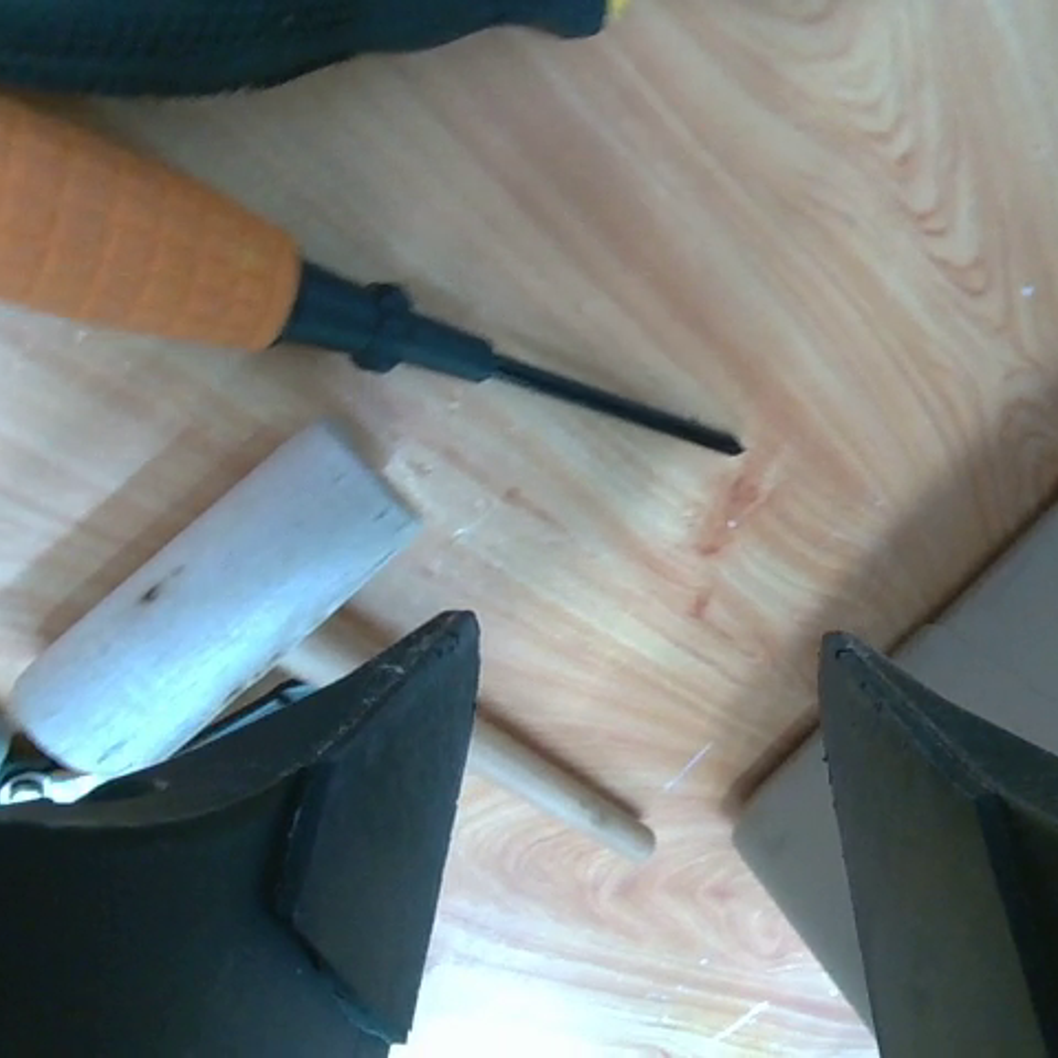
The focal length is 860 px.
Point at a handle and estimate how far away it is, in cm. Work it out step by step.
Pixel: (54, 221)
Edge pixels: (73, 319), (123, 147)
Size in the image = √((123 − 73)² + (319 − 147)²) = 179 px
True size ≈ 2.5 cm
Distance = focal length × true size ÷ size in the image = 860 × 2.5 ÷ 179 = 12.0 cm
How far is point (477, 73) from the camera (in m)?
0.154
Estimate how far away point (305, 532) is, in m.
0.155
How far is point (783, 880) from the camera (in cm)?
27.7
